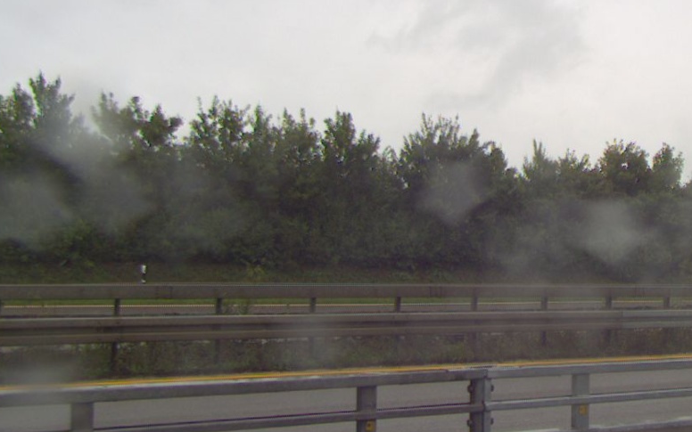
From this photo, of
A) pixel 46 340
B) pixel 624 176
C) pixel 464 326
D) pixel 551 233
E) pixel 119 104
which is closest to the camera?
pixel 46 340

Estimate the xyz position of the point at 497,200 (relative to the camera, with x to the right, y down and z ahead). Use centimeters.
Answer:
(747, -75, 4289)

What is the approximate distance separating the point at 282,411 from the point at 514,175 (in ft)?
121

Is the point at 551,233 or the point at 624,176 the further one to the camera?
the point at 624,176

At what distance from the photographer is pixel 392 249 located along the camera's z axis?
40.8 m

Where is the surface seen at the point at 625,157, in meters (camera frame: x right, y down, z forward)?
(15.31, -3.18, 46.71)

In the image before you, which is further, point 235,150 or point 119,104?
point 235,150

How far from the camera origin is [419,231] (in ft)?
135

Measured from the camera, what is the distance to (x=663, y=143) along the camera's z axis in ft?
153

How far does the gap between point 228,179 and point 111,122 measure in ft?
19.5

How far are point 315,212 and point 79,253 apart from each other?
9.73 meters

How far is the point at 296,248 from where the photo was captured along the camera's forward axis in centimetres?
3960

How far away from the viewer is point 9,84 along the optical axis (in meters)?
38.2

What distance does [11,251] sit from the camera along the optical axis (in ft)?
117

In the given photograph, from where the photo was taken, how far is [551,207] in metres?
43.9

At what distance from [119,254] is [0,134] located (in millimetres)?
5962

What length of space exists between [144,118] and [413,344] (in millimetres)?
26275

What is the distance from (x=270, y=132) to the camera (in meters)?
40.7

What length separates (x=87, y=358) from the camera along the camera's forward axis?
12.0 m

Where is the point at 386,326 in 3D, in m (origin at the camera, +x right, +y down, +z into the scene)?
(0.61, 1.57, 13.06)

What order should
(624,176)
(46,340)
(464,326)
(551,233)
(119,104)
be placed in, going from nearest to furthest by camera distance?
(46,340)
(464,326)
(119,104)
(551,233)
(624,176)

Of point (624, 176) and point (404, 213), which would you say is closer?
point (404, 213)

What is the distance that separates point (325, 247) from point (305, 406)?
101 feet
